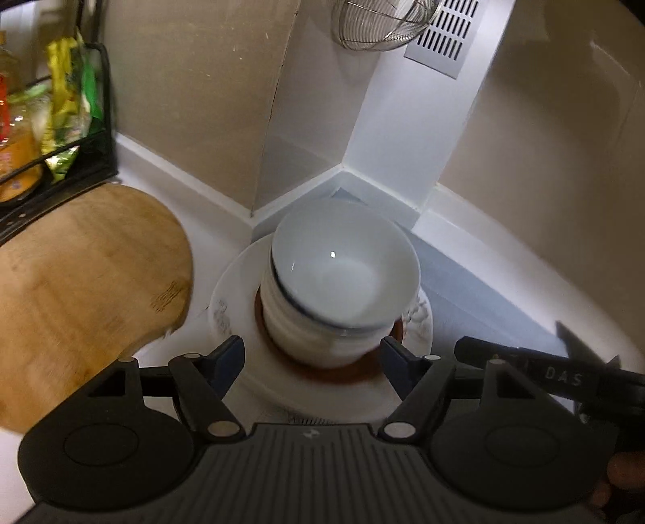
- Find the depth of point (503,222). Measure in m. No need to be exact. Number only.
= 0.51
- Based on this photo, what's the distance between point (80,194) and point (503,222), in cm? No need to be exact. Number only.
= 73
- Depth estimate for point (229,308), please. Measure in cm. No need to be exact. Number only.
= 26
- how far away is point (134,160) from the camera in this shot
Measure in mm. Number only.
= 373
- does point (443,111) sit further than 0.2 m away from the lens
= Yes.
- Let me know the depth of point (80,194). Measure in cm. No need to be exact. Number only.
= 32
